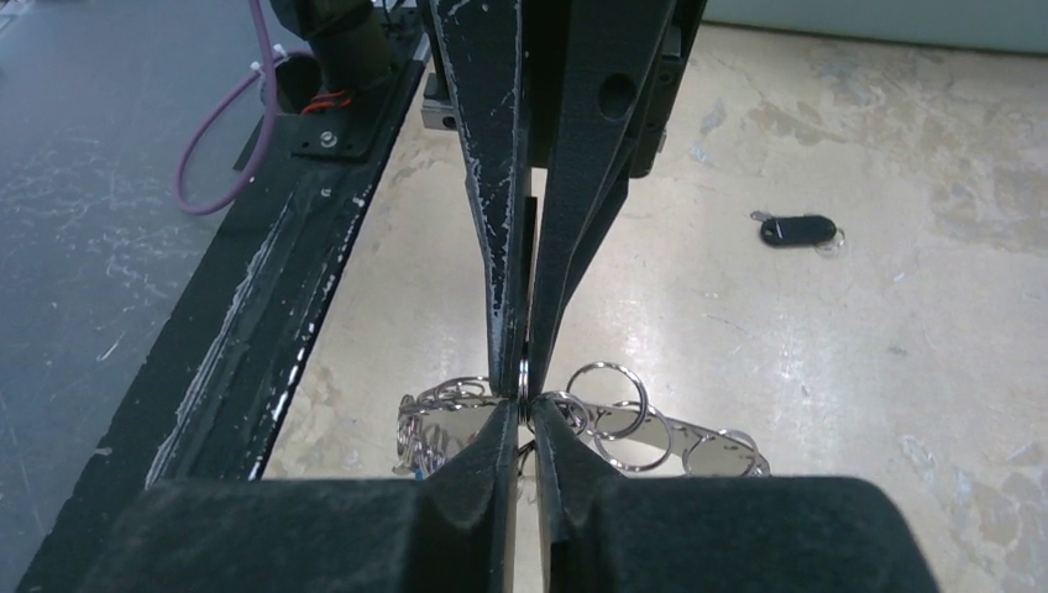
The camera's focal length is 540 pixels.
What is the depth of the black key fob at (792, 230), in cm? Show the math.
Real size ~ 4.9 cm
Endpoints: (760, 232), (837, 229)
Apparent size = sqrt((837 - 760)**2 + (232 - 229)**2) = 77 px
Distance = focal length * real size / apparent size = 540 * 4.9 / 77 = 34.4 cm
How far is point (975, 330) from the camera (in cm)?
31.8
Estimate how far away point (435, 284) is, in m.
0.38
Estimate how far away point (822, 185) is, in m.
0.38
